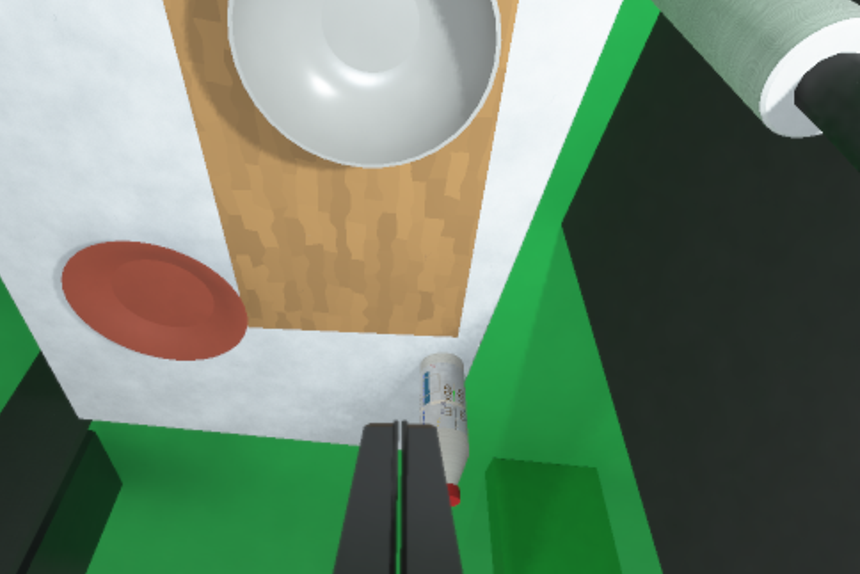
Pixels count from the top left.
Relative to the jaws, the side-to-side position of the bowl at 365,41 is 3.0 centimeters to the left.
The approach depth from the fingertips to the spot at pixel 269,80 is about 30.0 centimeters.
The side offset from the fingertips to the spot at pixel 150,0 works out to 18.1 centimeters to the left.
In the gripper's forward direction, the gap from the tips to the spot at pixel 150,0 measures 33.6 centimeters.
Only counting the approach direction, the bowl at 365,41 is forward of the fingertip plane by 32.8 centimeters.
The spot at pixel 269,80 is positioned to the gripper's left.
